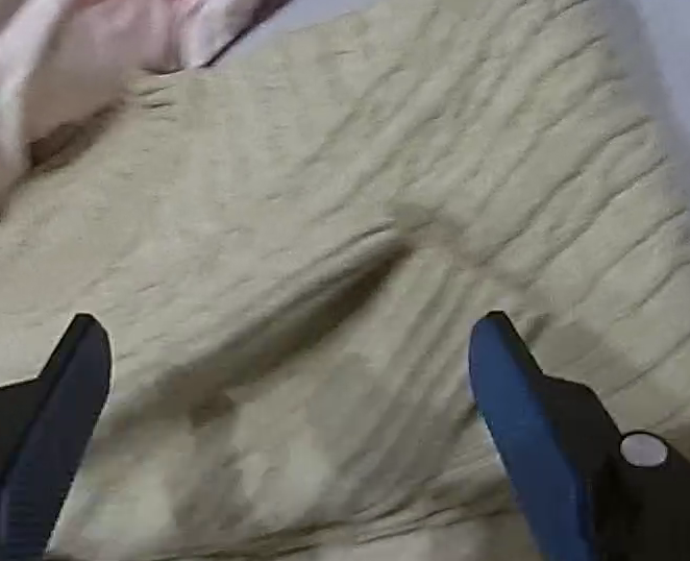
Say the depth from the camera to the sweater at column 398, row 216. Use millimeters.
about 179mm
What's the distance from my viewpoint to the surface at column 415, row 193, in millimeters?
about 181mm
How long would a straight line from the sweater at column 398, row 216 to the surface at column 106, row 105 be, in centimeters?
about 17.1cm
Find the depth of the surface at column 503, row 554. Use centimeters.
about 14.9cm
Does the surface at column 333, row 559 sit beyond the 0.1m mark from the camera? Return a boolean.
true
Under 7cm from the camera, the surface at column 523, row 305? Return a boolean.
false
